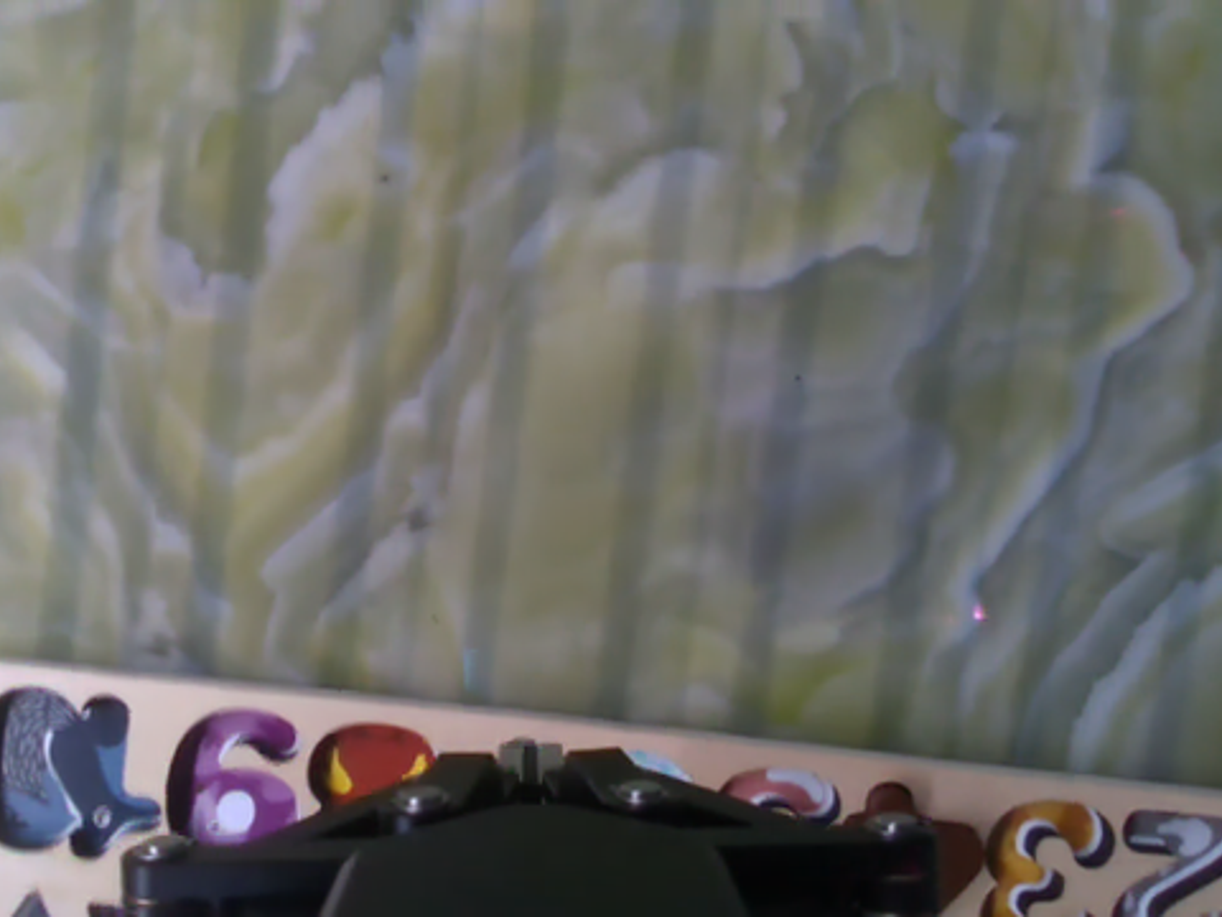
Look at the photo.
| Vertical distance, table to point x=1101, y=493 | 0.0 in |
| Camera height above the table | 13.0 in |
